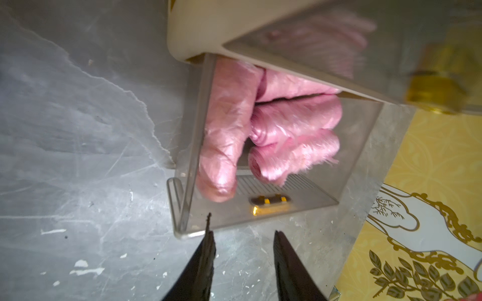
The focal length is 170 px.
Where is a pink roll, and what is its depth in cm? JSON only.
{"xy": [275, 161], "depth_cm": 15.3}
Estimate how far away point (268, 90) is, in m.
0.13
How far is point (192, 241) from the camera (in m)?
0.20
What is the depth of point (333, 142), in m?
0.18
